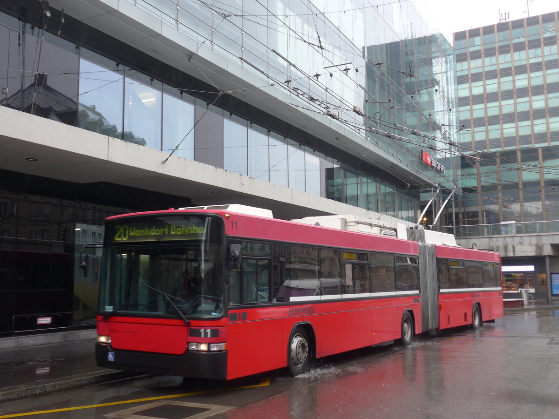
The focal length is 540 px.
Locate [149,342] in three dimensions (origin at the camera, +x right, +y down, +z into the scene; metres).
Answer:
(-1.95, 2.00, 8.14)

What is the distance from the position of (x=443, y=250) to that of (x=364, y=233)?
5.36 metres

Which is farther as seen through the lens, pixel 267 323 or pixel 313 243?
pixel 313 243

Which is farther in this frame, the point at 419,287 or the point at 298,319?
the point at 419,287

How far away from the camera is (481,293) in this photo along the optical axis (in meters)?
19.7

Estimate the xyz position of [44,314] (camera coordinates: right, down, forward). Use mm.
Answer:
(-6105, 2722, 14062)

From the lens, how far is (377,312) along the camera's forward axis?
500 inches

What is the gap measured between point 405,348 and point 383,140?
17.8m

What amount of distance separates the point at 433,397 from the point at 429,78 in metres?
34.8

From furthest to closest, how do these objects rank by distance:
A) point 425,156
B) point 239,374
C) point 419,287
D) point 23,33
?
point 425,156 > point 419,287 > point 23,33 > point 239,374

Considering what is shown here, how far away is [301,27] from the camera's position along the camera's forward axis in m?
22.5

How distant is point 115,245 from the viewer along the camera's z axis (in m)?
8.86

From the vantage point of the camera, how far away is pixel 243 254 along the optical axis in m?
8.62

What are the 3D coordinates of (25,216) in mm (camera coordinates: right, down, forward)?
(-6445, 171, 13703)

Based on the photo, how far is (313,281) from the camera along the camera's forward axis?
10391 mm

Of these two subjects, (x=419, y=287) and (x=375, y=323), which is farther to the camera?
(x=419, y=287)

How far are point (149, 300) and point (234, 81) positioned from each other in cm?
1078

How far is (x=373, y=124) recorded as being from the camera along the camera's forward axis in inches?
1128

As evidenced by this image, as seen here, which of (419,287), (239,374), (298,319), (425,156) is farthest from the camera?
(425,156)

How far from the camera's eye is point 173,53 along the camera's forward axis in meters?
15.3

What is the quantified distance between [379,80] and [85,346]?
22.6m

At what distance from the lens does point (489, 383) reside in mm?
8914

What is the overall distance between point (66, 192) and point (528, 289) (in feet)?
128
